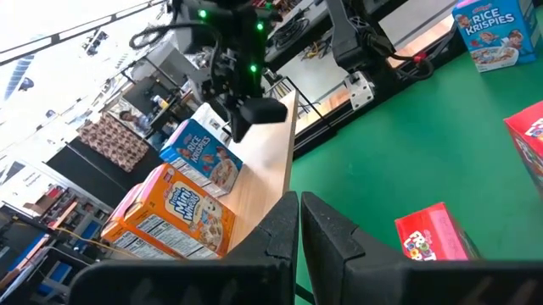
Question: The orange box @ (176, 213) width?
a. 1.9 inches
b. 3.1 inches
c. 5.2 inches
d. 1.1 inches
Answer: b.

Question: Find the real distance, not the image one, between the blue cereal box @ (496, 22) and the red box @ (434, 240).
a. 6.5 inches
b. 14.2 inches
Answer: b.

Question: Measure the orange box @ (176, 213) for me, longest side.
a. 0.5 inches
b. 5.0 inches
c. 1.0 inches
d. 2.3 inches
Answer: b.

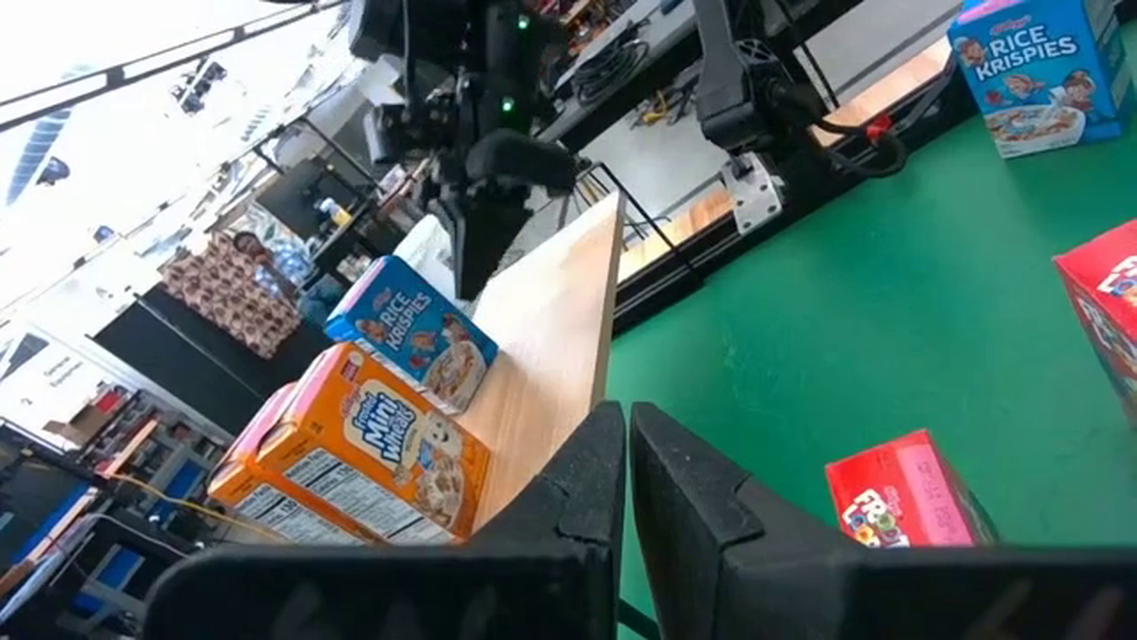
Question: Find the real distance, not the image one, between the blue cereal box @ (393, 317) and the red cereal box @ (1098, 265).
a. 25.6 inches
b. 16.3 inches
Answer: b.

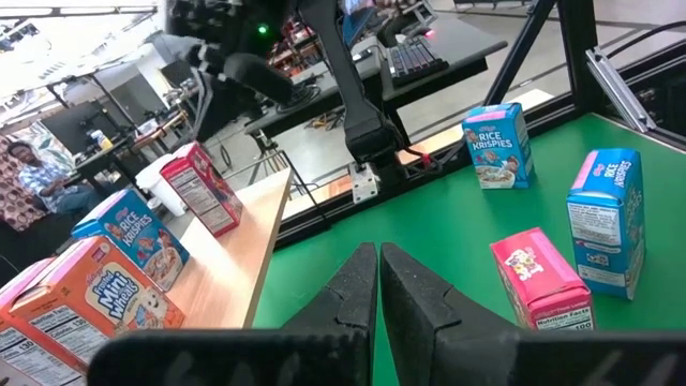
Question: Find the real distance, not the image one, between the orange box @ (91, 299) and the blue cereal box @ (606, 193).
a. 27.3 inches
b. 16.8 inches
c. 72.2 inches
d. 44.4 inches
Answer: b.

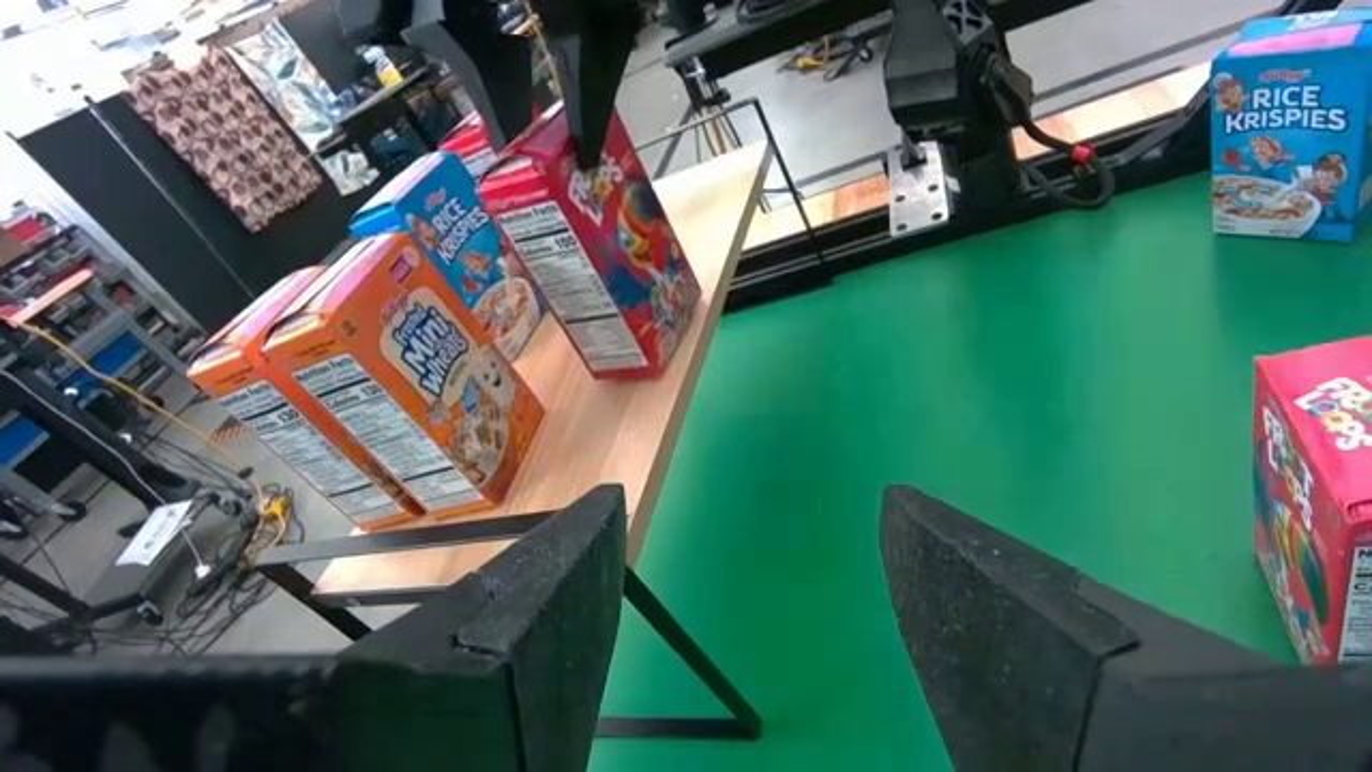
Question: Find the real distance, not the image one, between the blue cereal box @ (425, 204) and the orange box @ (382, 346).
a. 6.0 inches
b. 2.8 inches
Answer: a.

